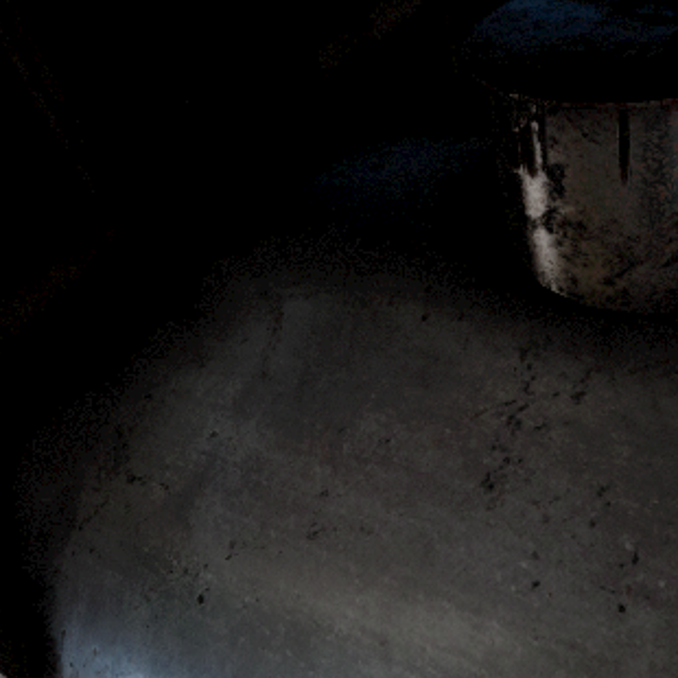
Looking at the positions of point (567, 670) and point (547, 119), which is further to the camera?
point (547, 119)

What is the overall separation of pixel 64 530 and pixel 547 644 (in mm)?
1289

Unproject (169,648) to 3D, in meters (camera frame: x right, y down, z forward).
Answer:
(-0.38, 0.71, 1.65)

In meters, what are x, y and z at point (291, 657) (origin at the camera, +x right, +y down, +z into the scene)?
(-0.09, 0.66, 1.46)

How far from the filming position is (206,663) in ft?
5.19

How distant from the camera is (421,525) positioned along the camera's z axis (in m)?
1.39

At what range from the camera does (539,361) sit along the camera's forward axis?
4.67 ft

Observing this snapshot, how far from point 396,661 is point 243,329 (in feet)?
2.95

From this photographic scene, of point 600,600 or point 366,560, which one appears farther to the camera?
point 366,560

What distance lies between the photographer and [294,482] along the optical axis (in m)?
1.57

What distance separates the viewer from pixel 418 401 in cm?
150

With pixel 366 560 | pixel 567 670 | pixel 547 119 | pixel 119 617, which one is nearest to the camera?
pixel 567 670

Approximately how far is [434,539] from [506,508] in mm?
159

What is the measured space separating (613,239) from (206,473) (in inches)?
41.9

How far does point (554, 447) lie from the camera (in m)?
1.31

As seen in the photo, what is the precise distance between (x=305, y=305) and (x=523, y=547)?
831 millimetres

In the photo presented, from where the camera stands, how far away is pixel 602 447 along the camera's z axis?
4.17 ft

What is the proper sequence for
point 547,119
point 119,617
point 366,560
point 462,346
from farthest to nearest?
point 119,617 → point 462,346 → point 366,560 → point 547,119

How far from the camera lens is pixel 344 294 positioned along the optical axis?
1764mm

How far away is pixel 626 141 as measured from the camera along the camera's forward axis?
1161mm

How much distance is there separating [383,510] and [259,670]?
1.44 feet

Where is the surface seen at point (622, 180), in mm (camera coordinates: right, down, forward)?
(512, -284, 1213)

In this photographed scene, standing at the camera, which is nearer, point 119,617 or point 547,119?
point 547,119
